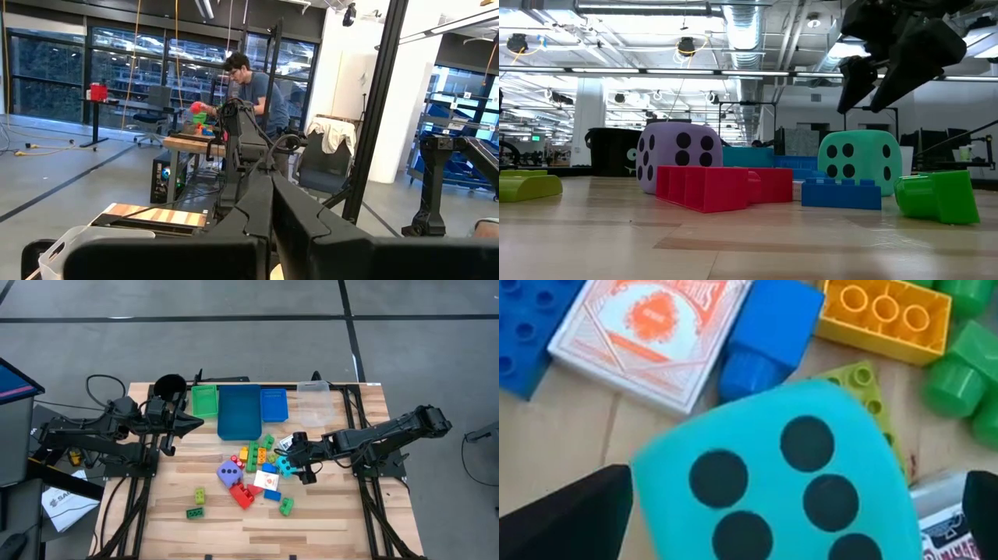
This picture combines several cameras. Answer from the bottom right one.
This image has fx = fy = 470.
pointing at the teal dice cube located at (777,525): required horizontal and vertical move
Answer in metres. -> The offset is 0.004 m to the left and 0.024 m down.
How far forward until the jaws are level with the teal dice cube located at (777,525), in metres? -> Something like 0.019 m.
